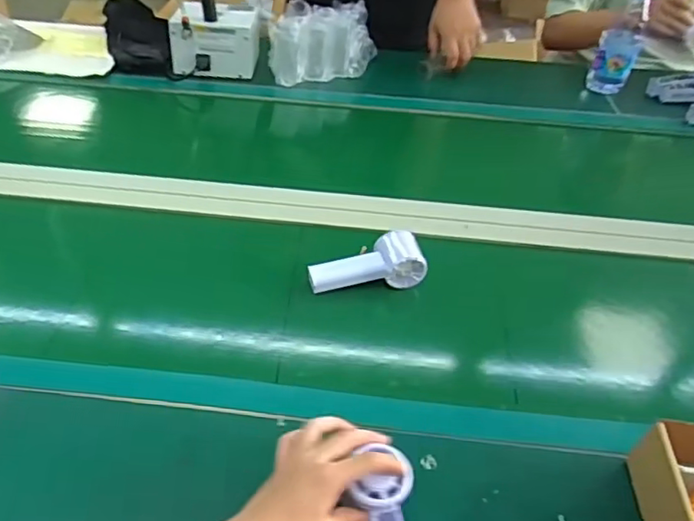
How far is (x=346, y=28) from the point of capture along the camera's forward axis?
1.269m

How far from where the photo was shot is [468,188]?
1.788 m

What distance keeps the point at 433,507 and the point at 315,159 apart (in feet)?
4.386

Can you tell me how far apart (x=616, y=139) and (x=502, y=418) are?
3.715ft

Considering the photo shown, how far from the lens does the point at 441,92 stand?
4.442ft

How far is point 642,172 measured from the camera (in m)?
1.564

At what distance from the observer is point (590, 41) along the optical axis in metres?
1.550

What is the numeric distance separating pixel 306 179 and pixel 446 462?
1334mm

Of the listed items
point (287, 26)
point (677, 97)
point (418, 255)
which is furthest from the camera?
point (677, 97)

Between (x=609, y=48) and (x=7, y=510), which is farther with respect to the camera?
(x=609, y=48)

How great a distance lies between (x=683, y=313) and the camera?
1.712 meters

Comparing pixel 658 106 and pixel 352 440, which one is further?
pixel 658 106

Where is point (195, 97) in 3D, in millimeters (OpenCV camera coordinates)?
(-327, -347, 1248)

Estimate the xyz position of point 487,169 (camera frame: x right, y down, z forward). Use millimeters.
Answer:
(397, -258, 1738)

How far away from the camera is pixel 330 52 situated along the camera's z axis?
125.4cm

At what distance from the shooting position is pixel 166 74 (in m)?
1.250

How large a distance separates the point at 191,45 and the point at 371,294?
71.0 cm

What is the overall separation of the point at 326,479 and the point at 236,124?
3.352 feet

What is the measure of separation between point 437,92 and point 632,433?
91.7 centimetres

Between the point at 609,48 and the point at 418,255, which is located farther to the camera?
the point at 609,48

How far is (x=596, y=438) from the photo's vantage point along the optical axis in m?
0.639

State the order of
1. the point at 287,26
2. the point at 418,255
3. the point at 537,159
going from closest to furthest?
the point at 418,255 → the point at 287,26 → the point at 537,159

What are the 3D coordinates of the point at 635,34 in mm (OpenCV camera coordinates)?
(574, -451, 1260)
